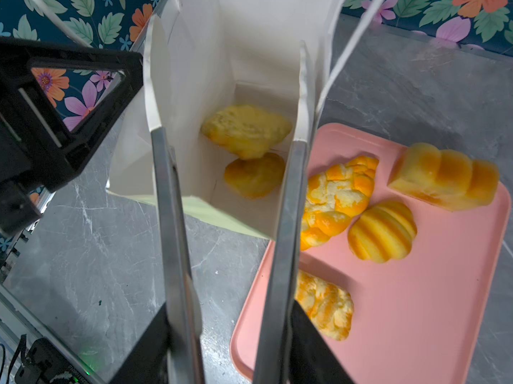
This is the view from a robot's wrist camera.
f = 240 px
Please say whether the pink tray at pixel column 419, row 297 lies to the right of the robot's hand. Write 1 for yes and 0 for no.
1
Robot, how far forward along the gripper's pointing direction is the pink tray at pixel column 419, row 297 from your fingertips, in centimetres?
approx. 15.6 cm
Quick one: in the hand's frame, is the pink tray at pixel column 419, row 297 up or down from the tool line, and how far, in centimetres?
down by 19.8 cm
